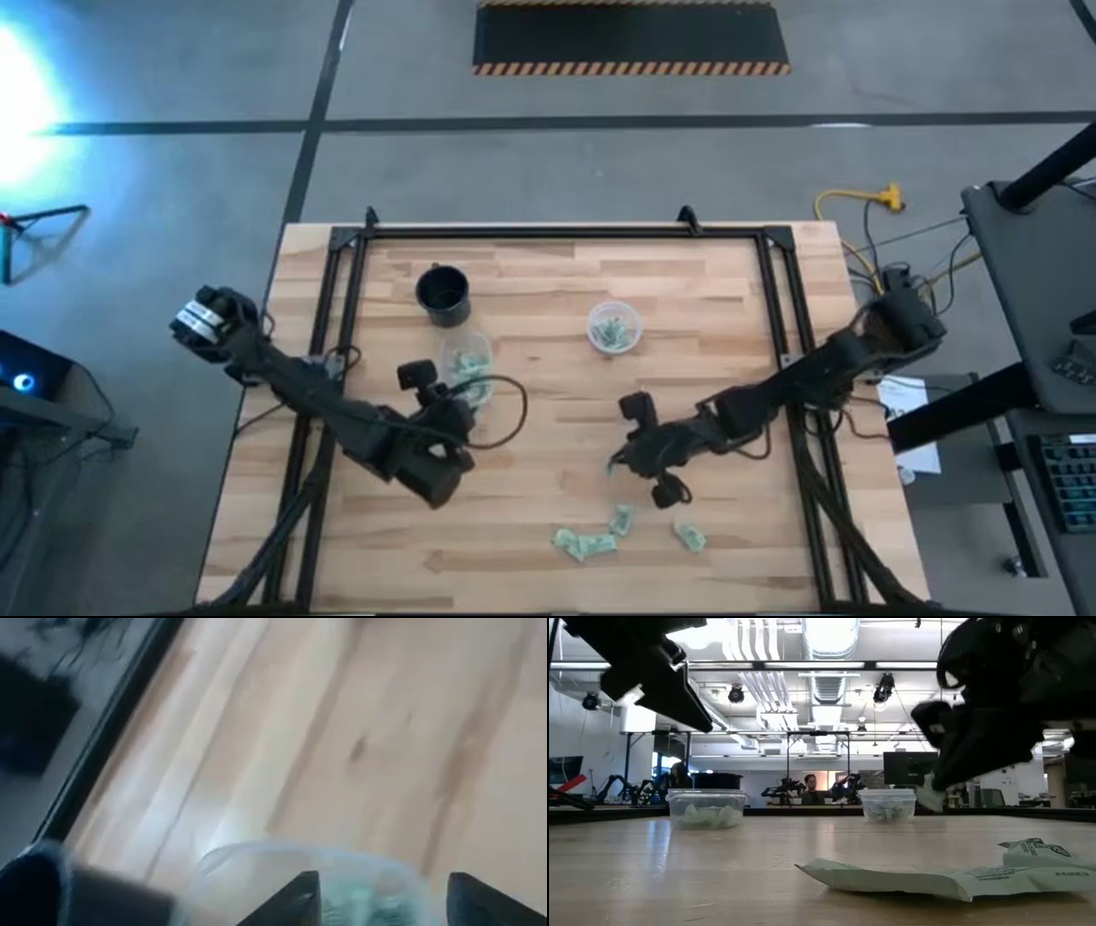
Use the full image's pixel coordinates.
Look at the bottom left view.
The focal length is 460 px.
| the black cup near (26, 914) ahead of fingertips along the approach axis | 15.0cm |
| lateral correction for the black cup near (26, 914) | left |
